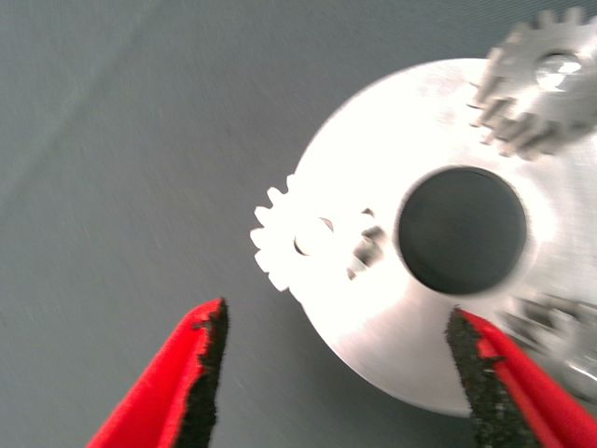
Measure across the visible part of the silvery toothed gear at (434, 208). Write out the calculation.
Physical size: about 10.0 cm
Opposite edges: (343, 105), (517, 302)
Apparent size = sqrt((517 - 343)^2 + (302 - 105)^2) = 263 px
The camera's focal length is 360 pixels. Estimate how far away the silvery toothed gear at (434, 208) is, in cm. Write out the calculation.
Depth = focal length * physical size / apparent size = 360 * 10.0 / 263 = 13.7 cm
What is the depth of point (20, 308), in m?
0.172
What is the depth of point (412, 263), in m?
0.144
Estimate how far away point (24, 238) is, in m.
0.173
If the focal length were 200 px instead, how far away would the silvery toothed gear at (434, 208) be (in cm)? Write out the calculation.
Depth = focal length * physical size / apparent size = 200 * 10.0 / 263 = 7.6 cm
